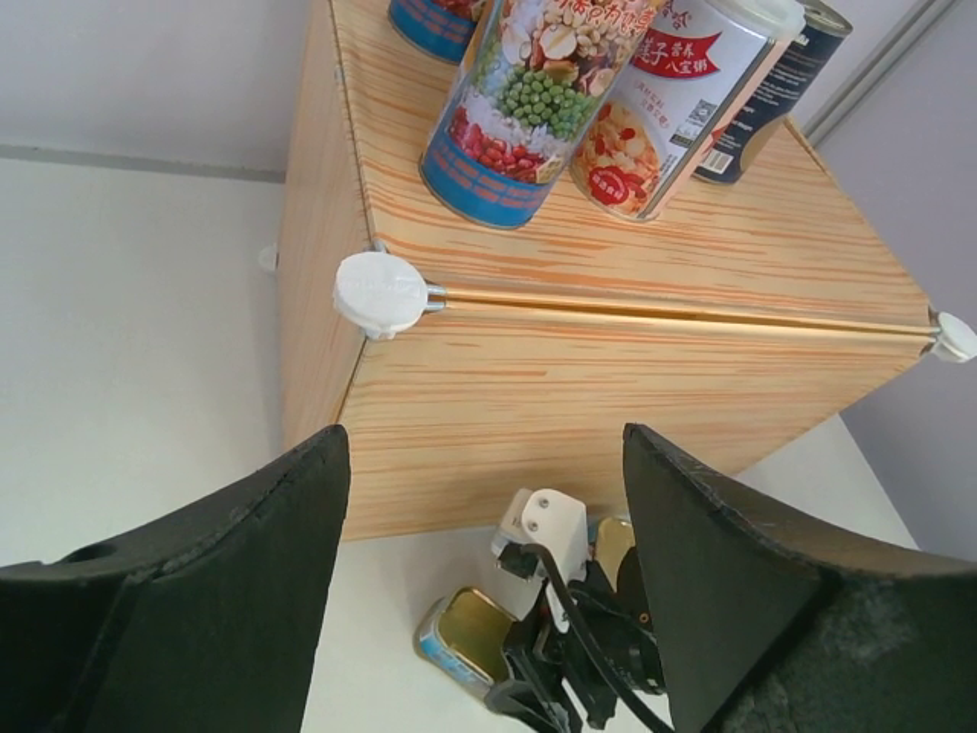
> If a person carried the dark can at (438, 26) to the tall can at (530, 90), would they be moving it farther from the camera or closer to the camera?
closer
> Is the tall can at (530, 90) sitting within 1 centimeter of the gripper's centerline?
no
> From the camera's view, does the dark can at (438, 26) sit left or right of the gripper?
left
